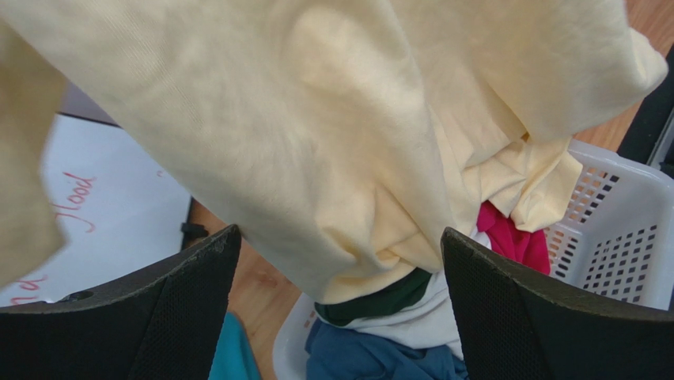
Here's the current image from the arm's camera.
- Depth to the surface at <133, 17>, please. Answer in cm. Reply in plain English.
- Roughly 9.1 centimeters from the viewpoint.
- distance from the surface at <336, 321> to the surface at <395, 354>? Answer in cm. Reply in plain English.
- About 5.2 centimeters apart.
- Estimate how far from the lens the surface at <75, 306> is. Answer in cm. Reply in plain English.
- Depth: 6.5 centimeters.
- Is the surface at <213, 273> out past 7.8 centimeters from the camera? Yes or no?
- yes
